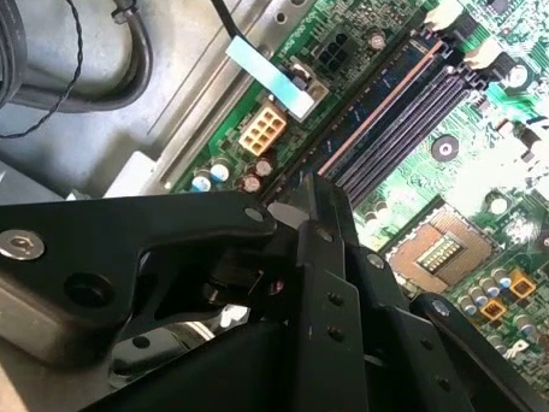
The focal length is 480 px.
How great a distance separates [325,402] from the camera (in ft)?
0.21

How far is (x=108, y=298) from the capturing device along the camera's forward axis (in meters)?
0.07

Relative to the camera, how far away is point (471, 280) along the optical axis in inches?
9.08

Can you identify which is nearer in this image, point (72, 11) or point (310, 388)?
point (310, 388)

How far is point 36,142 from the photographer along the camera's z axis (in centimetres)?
21.8

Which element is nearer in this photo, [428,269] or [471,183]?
[471,183]

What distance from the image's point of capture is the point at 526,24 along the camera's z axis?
17.4cm

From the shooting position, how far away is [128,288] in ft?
0.24

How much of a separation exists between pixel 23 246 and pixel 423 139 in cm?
15.8

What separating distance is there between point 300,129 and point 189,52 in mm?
56

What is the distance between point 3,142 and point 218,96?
0.10m

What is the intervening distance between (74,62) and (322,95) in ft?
0.34

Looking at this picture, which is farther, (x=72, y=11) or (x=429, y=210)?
(x=429, y=210)

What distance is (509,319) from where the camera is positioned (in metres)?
0.24

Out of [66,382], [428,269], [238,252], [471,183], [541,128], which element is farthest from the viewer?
[428,269]

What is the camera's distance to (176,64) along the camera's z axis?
7.89 inches

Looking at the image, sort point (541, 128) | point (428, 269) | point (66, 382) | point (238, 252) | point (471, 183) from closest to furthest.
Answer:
point (66, 382), point (238, 252), point (541, 128), point (471, 183), point (428, 269)

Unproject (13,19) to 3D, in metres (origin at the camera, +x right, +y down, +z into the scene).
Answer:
(-0.088, -0.063, 0.166)

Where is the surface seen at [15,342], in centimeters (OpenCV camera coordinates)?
(-3.6, 1.9, 6.7)

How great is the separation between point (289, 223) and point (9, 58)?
4.71 inches

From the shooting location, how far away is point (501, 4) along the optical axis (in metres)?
0.17

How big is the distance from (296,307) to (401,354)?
2.1cm

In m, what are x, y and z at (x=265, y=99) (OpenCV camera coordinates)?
(-0.003, -0.042, 0.187)
